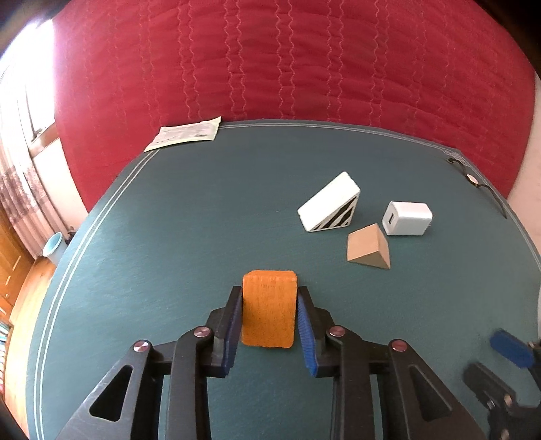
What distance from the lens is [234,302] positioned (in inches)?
3.99

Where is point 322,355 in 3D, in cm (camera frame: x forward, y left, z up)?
(6.8, -1.9, -4.5)

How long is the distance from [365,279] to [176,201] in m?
0.206

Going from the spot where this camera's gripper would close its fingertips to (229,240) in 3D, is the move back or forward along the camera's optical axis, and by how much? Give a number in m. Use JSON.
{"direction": "forward", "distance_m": 0.045}

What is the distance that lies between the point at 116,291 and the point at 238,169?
19.7cm

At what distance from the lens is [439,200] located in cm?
21.1

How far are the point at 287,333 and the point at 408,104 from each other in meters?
0.515

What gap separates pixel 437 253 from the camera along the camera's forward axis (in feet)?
0.516

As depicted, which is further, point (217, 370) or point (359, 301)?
point (359, 301)

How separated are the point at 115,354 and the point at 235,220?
0.159 metres

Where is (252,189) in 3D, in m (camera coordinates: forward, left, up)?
(0.223, 0.021, 0.052)

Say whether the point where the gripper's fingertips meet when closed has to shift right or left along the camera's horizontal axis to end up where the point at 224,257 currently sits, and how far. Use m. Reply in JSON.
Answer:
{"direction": "left", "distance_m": 0.038}

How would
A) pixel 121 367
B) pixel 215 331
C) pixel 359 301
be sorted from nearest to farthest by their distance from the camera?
pixel 121 367, pixel 215 331, pixel 359 301

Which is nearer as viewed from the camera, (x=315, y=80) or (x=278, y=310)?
(x=278, y=310)

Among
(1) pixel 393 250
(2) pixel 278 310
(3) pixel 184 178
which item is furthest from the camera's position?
(3) pixel 184 178

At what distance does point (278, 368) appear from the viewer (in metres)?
0.108

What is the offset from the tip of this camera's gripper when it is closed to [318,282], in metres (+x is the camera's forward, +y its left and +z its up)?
(0.017, -0.035, 0.002)

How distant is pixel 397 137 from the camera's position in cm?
35.1

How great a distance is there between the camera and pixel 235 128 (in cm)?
35.9

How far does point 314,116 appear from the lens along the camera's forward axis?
379 millimetres

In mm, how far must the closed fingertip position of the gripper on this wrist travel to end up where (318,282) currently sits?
38

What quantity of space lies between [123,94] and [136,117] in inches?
3.03

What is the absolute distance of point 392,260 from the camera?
156mm

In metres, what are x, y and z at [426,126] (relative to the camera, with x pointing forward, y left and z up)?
(0.350, -0.379, 0.270)

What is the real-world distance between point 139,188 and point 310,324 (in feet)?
0.901

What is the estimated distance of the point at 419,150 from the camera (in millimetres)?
317
